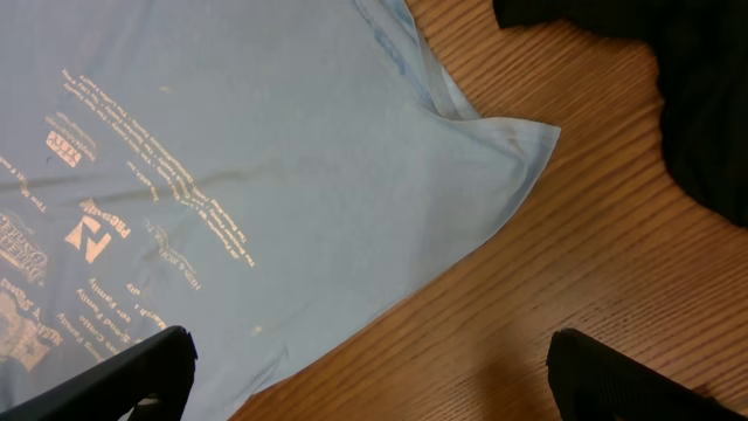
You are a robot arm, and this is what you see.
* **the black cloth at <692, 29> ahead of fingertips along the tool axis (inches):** 7.1
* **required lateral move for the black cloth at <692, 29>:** right
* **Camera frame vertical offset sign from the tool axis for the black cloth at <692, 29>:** up
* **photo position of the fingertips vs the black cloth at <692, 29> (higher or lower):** lower
